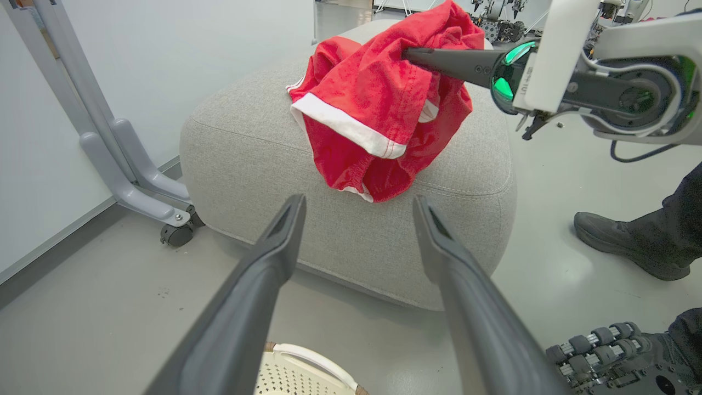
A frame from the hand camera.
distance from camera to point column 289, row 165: 376mm
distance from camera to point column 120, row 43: 536mm
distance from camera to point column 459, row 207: 336mm
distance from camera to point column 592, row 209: 842mm
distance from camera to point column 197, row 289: 538mm
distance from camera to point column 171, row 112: 696mm
